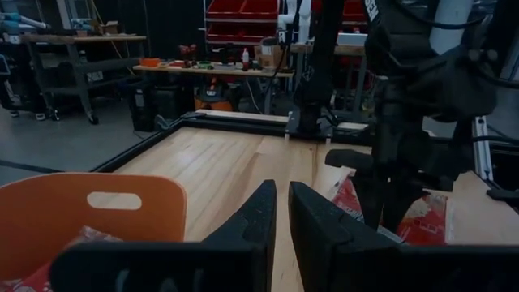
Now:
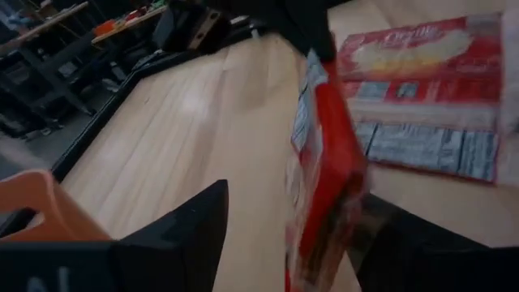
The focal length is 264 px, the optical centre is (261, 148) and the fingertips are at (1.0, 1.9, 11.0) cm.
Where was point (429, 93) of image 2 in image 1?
[401, 235]
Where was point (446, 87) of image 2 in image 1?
[412, 234]
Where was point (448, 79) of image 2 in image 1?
[414, 231]
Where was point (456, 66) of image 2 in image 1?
[419, 224]
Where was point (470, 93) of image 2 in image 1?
[425, 242]
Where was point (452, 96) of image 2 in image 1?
[412, 241]
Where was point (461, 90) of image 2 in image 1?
[418, 240]
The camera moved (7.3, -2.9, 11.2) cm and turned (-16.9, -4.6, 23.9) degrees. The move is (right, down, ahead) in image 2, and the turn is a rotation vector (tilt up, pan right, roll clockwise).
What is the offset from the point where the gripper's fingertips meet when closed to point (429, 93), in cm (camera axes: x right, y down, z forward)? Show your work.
Same point in image 1: (401, 235)
Lens distortion: small
With the camera's turn undone = (401, 235) rotated by (16.9, 4.6, -23.9) degrees = (434, 89)
Parallax in x = 434 - 429 = 5 px, too small to triangulate
Estimated depth ≈ 24.3 cm
Right of the camera ≈ 15.7 cm
Down from the camera ≈ -5.1 cm
From the fingertips = (right, down, depth) - fingertips = (15.7, -5.1, 24.3) - (1.0, 1.9, 11.0) = (14.7, -7.0, 13.3) cm
Between the fingers? no
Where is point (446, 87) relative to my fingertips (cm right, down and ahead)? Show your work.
Same point in image 1: (412, 234)
Lens distortion: small
With the camera's turn undone = (412, 234) rotated by (16.9, 4.6, -23.9) degrees = (445, 83)
Parallax in y = 83 - 87 = -4 px, too small to triangulate
Estimated depth ≈ 24.0 cm
Right of the camera ≈ 17.1 cm
Down from the camera ≈ -5.7 cm
From the fingertips = (right, down, depth) - fingertips = (17.1, -5.7, 24.0) - (1.0, 1.9, 11.0) = (16.1, -7.6, 13.0) cm
Between the fingers? no
